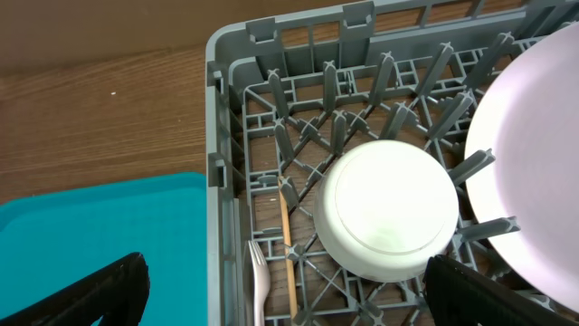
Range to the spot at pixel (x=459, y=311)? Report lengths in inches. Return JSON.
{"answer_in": 3.1}
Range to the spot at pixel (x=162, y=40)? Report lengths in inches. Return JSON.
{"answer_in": 16.1}
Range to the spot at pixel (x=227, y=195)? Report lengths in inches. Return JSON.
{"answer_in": 9.9}
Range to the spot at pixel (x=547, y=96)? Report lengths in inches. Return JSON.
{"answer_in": 8.6}
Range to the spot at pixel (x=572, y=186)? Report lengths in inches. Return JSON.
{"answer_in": 8.4}
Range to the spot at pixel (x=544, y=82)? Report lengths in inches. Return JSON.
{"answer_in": 8.6}
